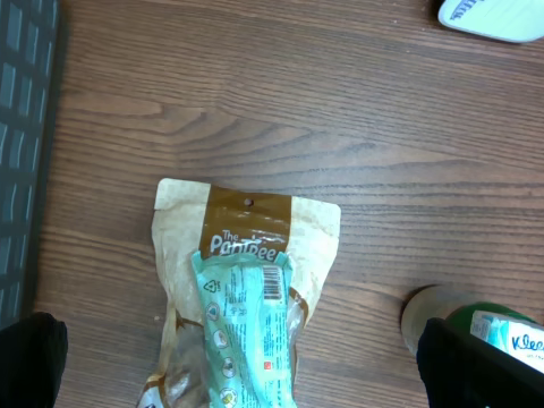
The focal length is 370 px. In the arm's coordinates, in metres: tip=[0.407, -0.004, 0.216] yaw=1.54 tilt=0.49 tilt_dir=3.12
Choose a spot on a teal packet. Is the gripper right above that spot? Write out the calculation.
Teal packet: at (243, 282)
Going straight down, the gripper lands at: (237, 259)
Error right in the picture ≈ 0.004 m
Error up in the picture ≈ -0.016 m
Picture right, in the arm's axes = (cos(yaw), sin(yaw)) = (cos(1.54), sin(1.54)) = (0.031, 1.000)
Picture up, in the arm's axes = (-sin(yaw), cos(yaw)) = (-1.000, 0.031)
Move = error right × picture right + error up × picture up = 0.004 × (0.031, 1.000) + (-0.016) × (-1.000, 0.031) = (0.016, 0.004) m
Goal = tip + move = (0.407, -0.004) + (0.016, 0.004) = (0.423, 0.000) m
Distance to move = √(0.016² + 0.004²) = 0.016 m
Lined up (within 0.02 m)? 0.016 < 0.02, so yes
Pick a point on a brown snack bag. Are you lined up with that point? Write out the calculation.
Brown snack bag: at (215, 220)
Going straight down, the gripper lands at: (237, 259)
Error right in the picture ≈ -0.017 m
Error up in the picture ≈ 0.028 m
Picture right, in the arm's axes = (cos(yaw), sin(yaw)) = (cos(1.54), sin(1.54)) = (0.031, 1.000)
Picture up, in the arm's axes = (-sin(yaw), cos(yaw)) = (-1.000, 0.031)
Move = error right × picture right + error up × picture up = -0.017 × (0.031, 1.000) + 0.028 × (-1.000, 0.031) = (-0.029, -0.016) m
Goal = tip + move = (0.407, -0.004) + (-0.029, -0.016) = (0.378, -0.020) m
Distance to move = √((-0.029)² + (-0.016)²) = 0.033 m
Lined up (within 0.02 m)? 0.033 ≥ 0.02, so no
